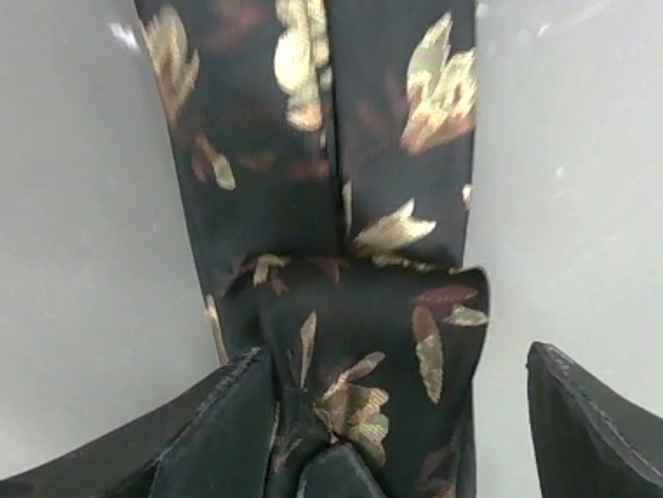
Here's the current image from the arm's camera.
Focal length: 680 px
[request] What distance is the point at (629,119) from the camera at?
[reply] approx. 16.4 cm
[request] What distance is the point at (141,235) from the camera at?
[reply] approx. 17.2 cm
[request] What distance is the point at (223,223) from the camera at?
[reply] approx. 16.0 cm
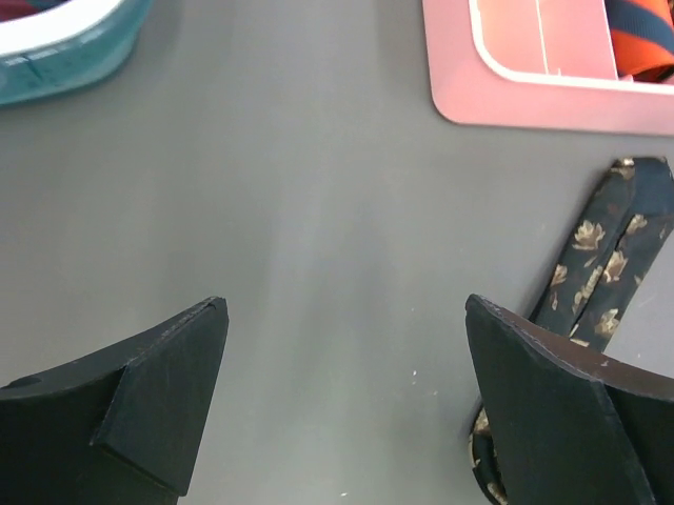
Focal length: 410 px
[request] What distance is the point at (578,116) from the camera at?
[reply] approx. 31.9 cm
[request] What distance is the point at (442,182) from the camera at?
[reply] approx. 32.4 cm
[request] What distance is the point at (259,363) from the camera at?
[reply] approx. 27.3 cm
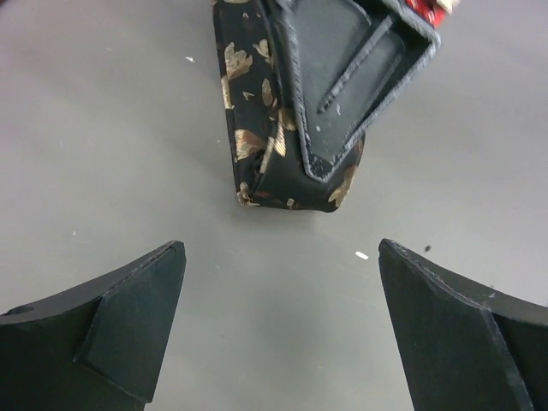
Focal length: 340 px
[request] What distance is the point at (88,53) from the camera at?
[reply] approx. 24.1 cm
[request] What distance is the point at (381,335) from the camera at?
[reply] approx. 20.6 cm
[request] What distance is the point at (400,379) from the camera at?
[reply] approx. 20.0 cm
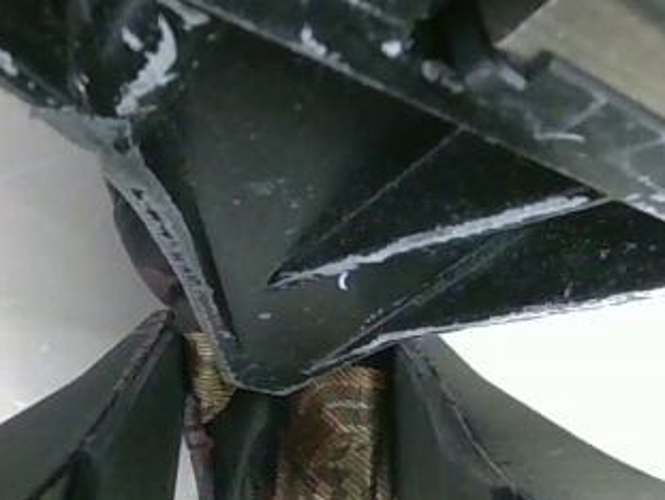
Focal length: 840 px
[request] What distance is the point at (326,122) from the camera at?
[reply] approx. 7.5 cm
[request] What distance is the point at (266,364) from the camera at?
[reply] approx. 12.0 cm
[request] What distance is the point at (131,439) from the camera at?
[reply] approx. 9.8 cm
